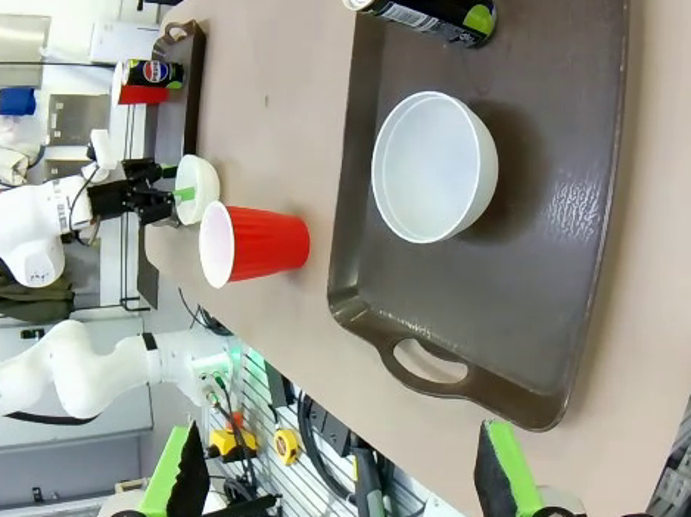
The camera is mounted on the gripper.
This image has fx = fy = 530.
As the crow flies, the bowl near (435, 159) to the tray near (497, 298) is 4.9 inches.
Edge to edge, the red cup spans 3.0 inches.
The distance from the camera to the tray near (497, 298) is 15.9 inches.
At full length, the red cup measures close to 5.3 inches.
